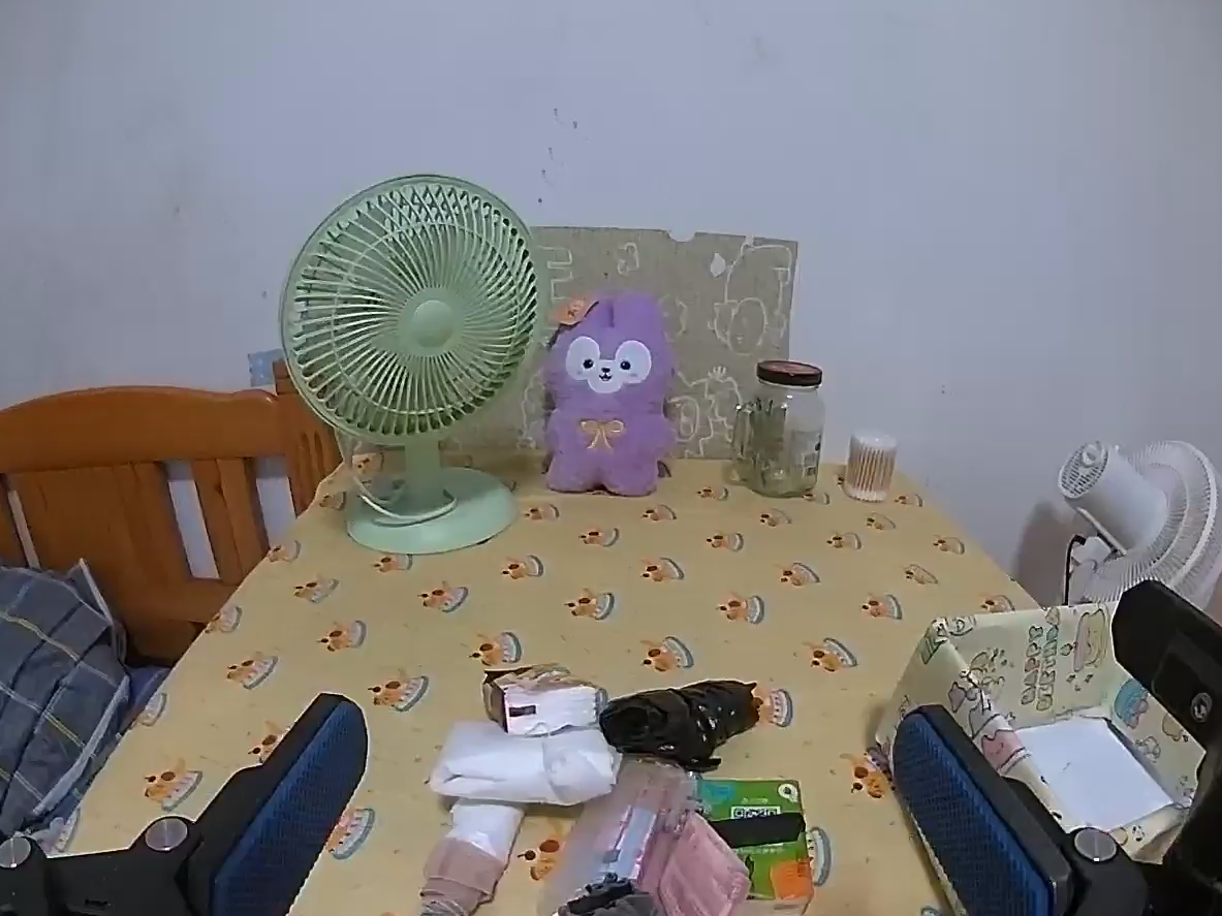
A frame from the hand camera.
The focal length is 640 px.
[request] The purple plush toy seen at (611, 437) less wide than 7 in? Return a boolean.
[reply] true
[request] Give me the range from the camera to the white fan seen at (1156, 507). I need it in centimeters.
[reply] Its depth is about 63.2 cm.
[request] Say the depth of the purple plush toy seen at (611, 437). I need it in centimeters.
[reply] Close to 65.5 cm.
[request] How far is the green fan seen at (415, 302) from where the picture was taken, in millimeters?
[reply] Roughly 423 mm.
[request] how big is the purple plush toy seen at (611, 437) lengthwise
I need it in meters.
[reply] I'd guess 0.220 m.
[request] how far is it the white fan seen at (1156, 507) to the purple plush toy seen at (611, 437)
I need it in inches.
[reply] Close to 28.7 in.
